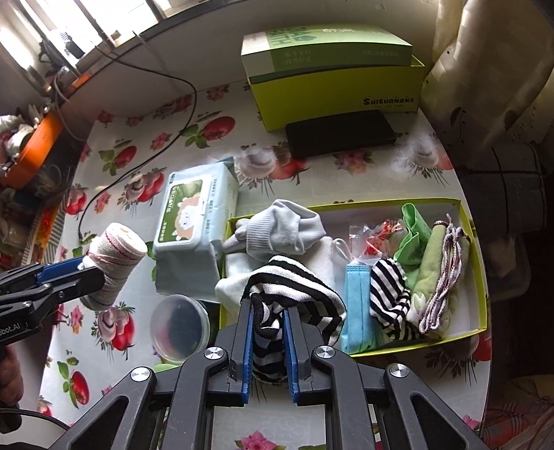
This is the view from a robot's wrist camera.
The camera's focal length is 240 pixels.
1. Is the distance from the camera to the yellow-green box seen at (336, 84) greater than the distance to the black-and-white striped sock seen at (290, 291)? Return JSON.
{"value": true}
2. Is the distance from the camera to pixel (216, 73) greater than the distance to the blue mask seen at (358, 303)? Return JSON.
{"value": true}
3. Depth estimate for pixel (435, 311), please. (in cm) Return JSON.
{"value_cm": 16.9}
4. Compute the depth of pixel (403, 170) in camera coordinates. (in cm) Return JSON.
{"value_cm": 29.5}
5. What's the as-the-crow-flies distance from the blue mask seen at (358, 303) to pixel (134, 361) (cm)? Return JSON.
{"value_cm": 31.0}
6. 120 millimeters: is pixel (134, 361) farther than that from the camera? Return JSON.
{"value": true}
